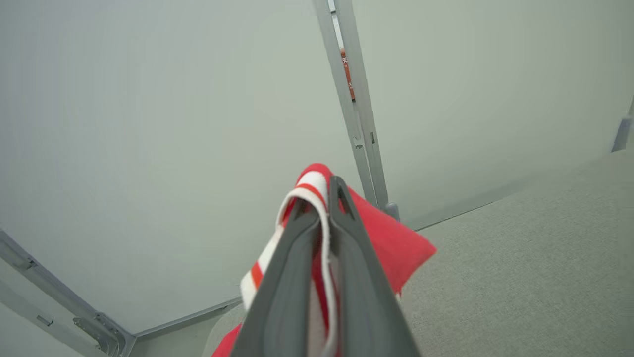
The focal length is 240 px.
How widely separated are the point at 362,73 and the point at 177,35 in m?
0.41

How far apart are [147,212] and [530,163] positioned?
120.7 centimetres

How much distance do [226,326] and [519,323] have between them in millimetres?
483

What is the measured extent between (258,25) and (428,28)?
39.0 cm

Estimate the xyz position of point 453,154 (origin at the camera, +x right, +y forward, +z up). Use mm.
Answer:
(414, 736, 54)

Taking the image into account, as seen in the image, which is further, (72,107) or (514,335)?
(72,107)

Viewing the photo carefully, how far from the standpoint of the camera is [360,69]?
0.58 metres

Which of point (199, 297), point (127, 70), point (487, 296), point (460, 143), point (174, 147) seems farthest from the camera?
point (199, 297)

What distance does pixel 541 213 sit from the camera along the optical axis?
1.519 feet

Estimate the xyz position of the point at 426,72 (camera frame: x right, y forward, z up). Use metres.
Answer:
(0.275, 0.610, 0.253)

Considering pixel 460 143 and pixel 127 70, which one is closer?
pixel 127 70

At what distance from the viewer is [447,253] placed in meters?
0.45

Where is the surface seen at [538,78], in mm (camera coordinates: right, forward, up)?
(630, 666, 269)

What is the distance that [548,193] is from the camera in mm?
503

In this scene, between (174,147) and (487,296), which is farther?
(174,147)

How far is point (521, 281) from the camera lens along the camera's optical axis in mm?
364

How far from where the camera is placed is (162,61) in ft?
1.64

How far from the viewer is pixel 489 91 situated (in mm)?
659

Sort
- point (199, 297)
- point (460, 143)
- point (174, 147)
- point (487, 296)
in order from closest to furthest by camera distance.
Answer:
point (487, 296) < point (174, 147) < point (460, 143) < point (199, 297)

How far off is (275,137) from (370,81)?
0.905 feet

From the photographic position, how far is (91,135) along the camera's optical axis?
536 mm

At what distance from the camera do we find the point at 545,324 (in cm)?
30.7

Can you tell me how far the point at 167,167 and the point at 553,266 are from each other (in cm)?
80.6
